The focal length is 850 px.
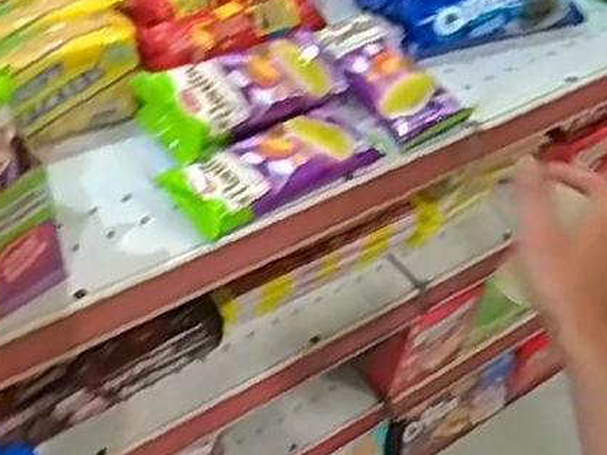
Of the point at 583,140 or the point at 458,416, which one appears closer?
the point at 583,140

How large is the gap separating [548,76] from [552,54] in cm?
1.9

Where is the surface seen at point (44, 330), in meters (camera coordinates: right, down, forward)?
(-0.154, 0.061, 0.502)

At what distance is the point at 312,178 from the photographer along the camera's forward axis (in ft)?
1.920

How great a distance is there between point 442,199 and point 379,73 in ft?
0.601

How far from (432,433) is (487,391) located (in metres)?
0.096

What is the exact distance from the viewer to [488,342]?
0.966 m

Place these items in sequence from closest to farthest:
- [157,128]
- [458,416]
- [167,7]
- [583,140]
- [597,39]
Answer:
[157,128], [167,7], [597,39], [583,140], [458,416]

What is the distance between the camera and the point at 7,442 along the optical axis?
0.620 metres

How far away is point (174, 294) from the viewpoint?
22.14 inches

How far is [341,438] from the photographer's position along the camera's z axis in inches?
37.53

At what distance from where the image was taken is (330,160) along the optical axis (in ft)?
1.943

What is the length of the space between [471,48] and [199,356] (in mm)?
345

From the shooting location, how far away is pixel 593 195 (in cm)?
60.4

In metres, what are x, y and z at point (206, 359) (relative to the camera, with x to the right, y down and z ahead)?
(-0.082, 0.112, 0.720)

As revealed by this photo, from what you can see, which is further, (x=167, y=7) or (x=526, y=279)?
(x=167, y=7)

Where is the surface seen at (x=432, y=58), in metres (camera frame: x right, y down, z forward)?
(0.106, -0.139, 0.704)

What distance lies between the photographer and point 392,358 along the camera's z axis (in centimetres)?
90.9

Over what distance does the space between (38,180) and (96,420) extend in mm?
287

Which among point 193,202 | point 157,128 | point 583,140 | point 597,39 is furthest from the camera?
point 583,140

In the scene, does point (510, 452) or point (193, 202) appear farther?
point (510, 452)

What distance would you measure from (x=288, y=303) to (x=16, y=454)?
25.7 cm

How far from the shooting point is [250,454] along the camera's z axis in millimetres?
878
